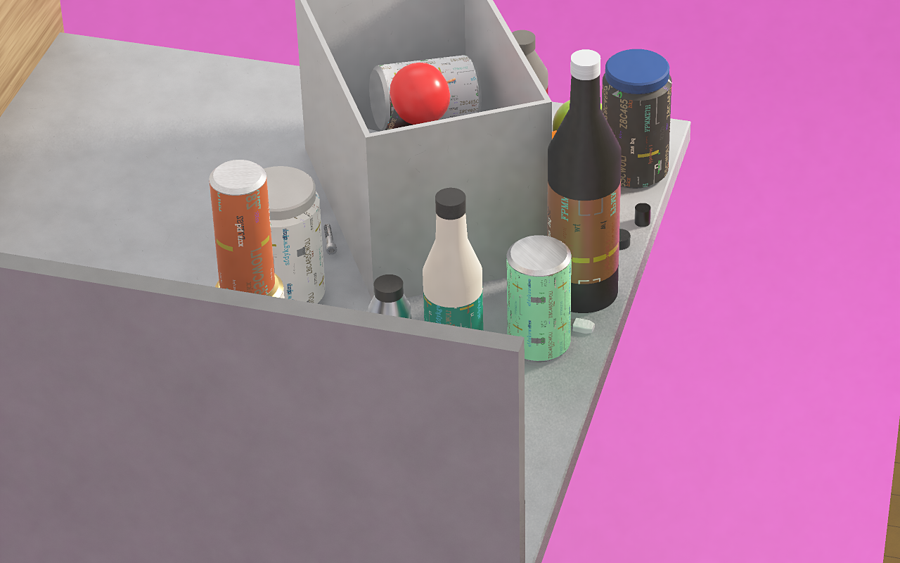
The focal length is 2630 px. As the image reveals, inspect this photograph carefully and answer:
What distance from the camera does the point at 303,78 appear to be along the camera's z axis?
296.1 centimetres

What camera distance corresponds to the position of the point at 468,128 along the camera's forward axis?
2.710 m

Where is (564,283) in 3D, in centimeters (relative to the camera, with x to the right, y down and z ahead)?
(11.7, 0.2, 268.1)

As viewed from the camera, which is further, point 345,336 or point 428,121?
point 428,121

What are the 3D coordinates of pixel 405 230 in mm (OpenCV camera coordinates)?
(-47, -54, 2767)

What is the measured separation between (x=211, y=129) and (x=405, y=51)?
0.839 ft

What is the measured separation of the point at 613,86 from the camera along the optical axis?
113.86 inches

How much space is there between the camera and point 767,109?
4638 millimetres

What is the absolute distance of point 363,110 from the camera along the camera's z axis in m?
3.026

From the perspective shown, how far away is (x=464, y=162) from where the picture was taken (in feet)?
8.973

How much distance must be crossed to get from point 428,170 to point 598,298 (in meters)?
0.232

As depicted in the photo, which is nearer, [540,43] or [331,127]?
[331,127]

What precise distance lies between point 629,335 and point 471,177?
1452 mm

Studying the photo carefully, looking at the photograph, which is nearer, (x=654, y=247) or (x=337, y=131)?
(x=337, y=131)

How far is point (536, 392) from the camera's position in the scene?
2700 millimetres

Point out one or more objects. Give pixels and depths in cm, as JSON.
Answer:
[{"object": "jar", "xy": [639, 114], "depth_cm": 289.6}, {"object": "cap", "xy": [643, 214], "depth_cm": 290.1}]

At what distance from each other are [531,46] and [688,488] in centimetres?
115.2

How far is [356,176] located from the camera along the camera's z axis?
277.1 cm
